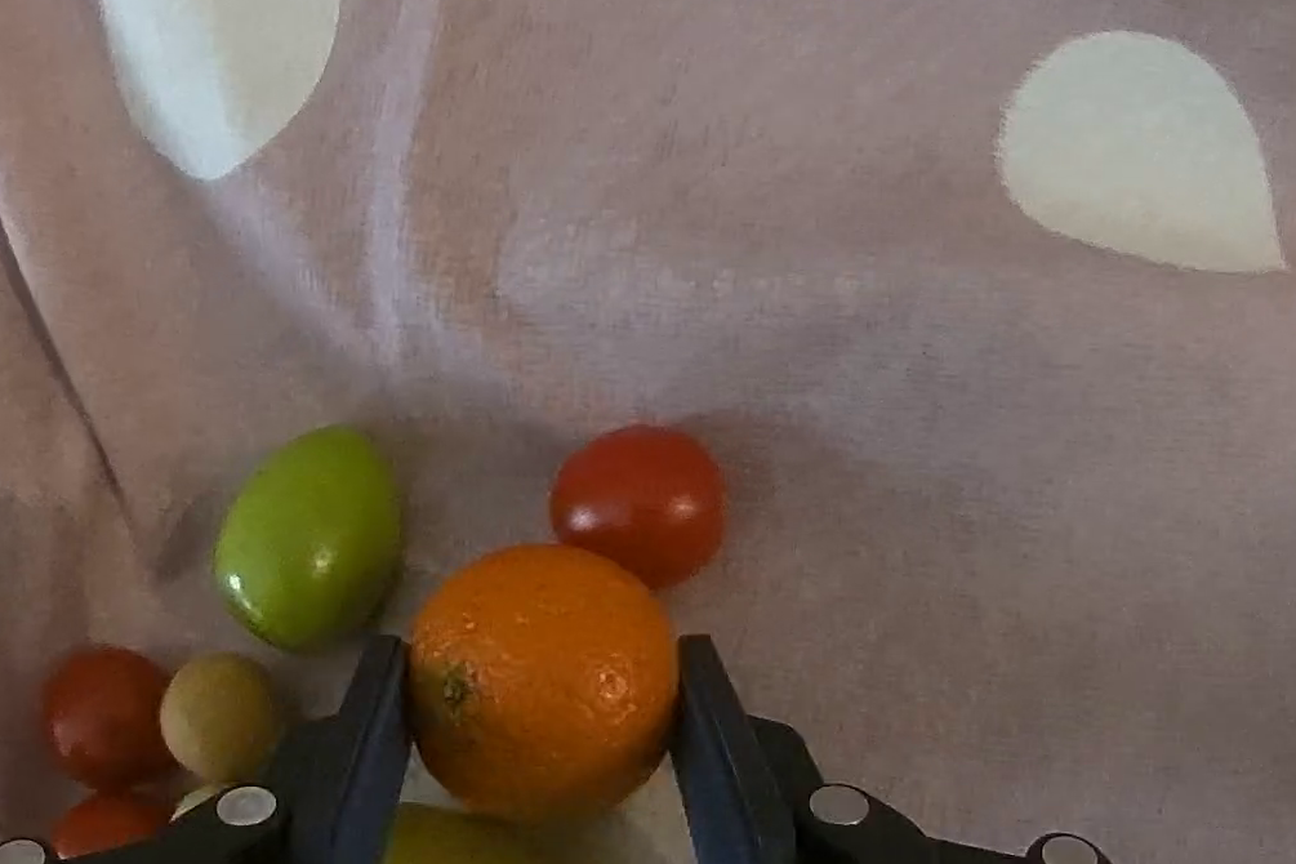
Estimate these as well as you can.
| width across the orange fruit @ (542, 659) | 37 mm |
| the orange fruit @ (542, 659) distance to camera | 101 mm |
